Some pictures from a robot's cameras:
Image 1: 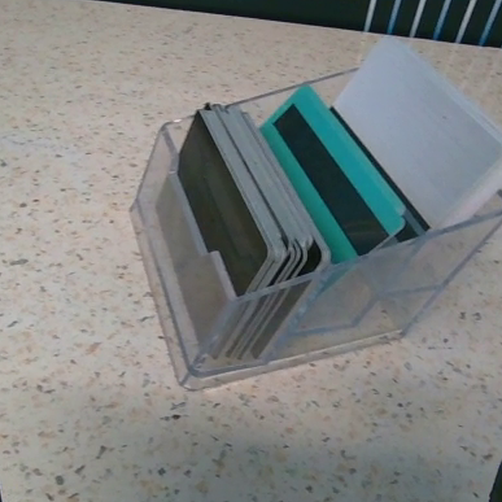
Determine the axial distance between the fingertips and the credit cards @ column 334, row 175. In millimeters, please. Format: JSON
{"estimate_mm": 123}
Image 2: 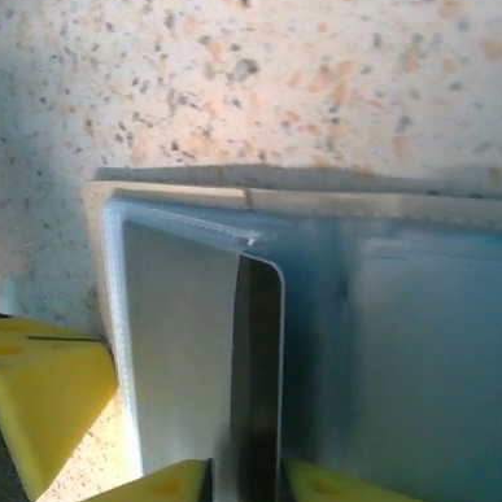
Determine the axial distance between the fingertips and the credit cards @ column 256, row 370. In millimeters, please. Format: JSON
{"estimate_mm": 7}
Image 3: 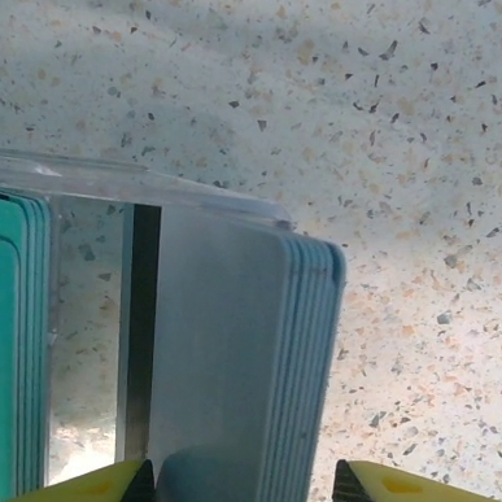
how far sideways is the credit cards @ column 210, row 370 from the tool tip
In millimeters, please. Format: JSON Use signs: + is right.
{"right_mm": -5}
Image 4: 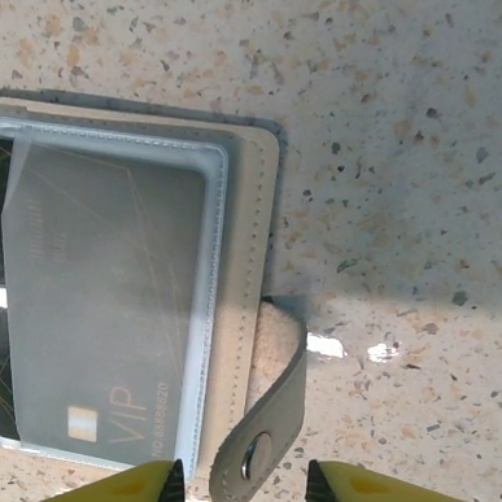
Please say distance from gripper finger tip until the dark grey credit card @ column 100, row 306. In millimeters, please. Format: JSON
{"estimate_mm": 66}
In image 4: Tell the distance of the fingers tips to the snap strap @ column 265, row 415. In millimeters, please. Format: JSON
{"estimate_mm": 14}
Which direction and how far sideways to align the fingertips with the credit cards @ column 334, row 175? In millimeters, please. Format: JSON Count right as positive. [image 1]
{"right_mm": 34}
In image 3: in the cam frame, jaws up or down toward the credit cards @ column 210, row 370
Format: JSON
{"estimate": "up"}
